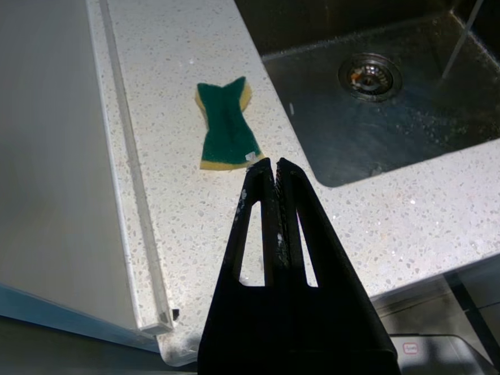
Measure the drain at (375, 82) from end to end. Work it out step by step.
Real size ≈ 10.8 cm
Edge pixels: (350, 57), (390, 97)
Size in the image = √((390 - 350)² + (97 - 57)²) = 57 px
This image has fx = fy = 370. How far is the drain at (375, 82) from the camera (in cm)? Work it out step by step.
Depth = focal length · real size / size in the image = 370 · 10.8 / 57 = 70.1 cm
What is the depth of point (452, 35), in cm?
71.3
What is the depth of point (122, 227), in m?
0.292
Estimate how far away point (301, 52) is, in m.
0.685
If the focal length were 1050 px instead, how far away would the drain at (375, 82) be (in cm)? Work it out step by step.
Depth = focal length · real size / size in the image = 1050 · 10.8 / 57 = 198.9 cm
